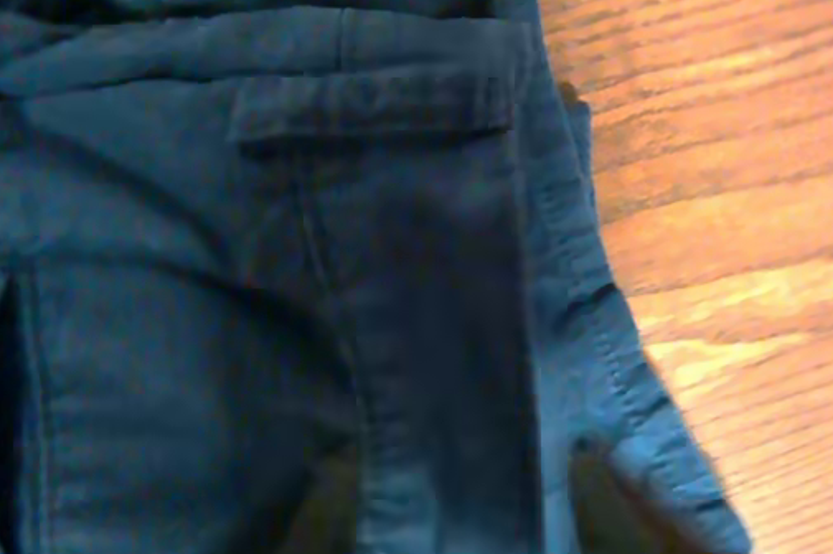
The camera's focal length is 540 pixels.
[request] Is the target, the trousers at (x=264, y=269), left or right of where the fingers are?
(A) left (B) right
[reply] (A) left
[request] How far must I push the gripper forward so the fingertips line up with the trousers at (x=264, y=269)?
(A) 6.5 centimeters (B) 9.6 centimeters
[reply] (A) 6.5 centimeters
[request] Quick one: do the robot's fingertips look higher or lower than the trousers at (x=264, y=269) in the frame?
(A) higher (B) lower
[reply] (B) lower
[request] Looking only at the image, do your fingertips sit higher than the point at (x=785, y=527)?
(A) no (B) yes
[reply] (B) yes
